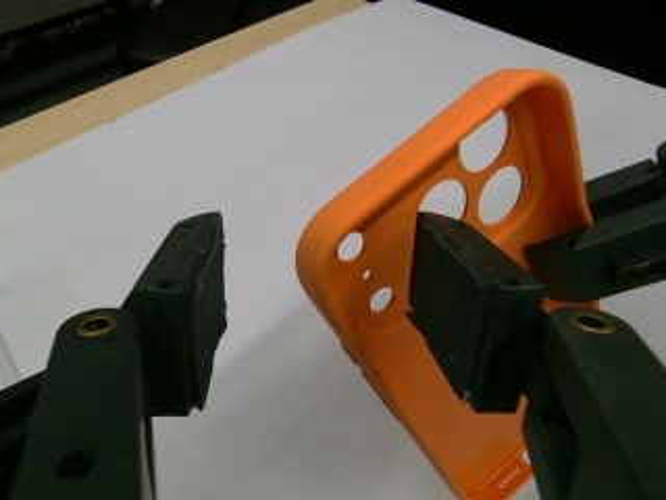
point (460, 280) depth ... 8.3 centimetres.
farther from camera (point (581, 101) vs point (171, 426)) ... Point (581, 101).
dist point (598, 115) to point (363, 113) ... 20.7 centimetres.
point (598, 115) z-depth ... 41.9 centimetres.
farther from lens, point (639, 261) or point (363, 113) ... Point (363, 113).
